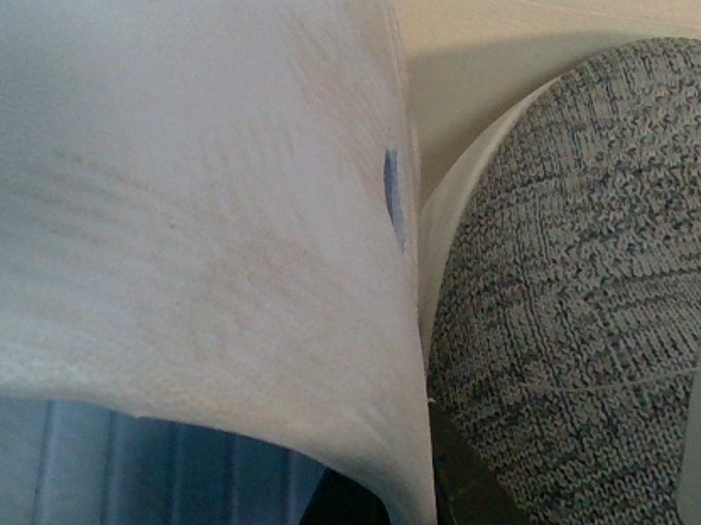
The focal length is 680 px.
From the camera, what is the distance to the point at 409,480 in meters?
0.074

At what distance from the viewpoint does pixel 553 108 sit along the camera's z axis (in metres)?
0.132

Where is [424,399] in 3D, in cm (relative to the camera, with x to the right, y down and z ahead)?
(0.9, 1.7, 8.5)

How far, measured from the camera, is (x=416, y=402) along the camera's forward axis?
8.1 centimetres

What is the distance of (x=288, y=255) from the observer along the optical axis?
0.068m

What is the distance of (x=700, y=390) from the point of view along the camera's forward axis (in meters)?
0.088

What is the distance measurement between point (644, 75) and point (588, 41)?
0.095 feet

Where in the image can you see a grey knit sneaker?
(615, 297)

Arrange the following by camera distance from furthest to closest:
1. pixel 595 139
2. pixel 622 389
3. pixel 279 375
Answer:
pixel 595 139
pixel 622 389
pixel 279 375

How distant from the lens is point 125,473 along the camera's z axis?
107 millimetres

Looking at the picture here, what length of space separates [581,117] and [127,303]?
0.099 meters

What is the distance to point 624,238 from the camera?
0.111 metres

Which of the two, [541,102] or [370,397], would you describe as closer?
[370,397]

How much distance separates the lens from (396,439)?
0.074 metres

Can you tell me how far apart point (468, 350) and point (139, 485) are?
5.7 centimetres

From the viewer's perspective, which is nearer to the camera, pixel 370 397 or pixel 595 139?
pixel 370 397

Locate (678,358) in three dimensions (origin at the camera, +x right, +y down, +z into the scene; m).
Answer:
(0.046, 0.013, 0.093)

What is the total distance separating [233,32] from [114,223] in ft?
0.088
